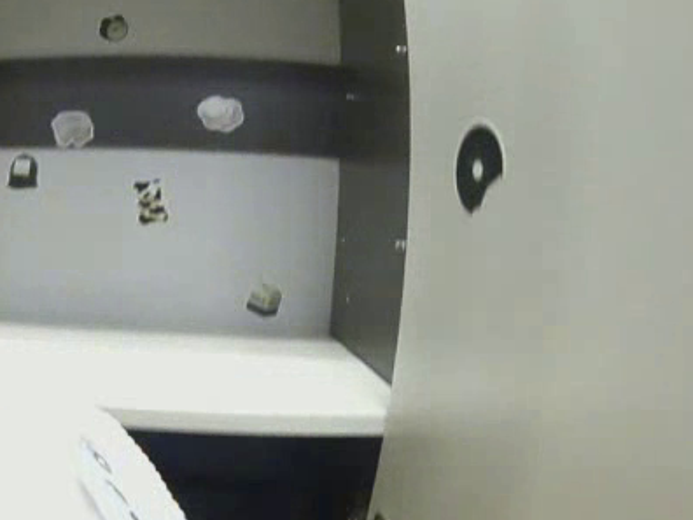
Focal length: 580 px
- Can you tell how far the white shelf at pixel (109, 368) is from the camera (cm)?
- approximately 39.2 centimetres
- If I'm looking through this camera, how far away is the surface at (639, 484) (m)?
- approximately 0.164 metres
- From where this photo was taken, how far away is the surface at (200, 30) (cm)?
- approximately 56.4 centimetres
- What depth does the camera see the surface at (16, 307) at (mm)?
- approximately 524 millimetres
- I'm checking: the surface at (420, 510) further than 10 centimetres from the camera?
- yes
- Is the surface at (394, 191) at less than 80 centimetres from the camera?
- yes
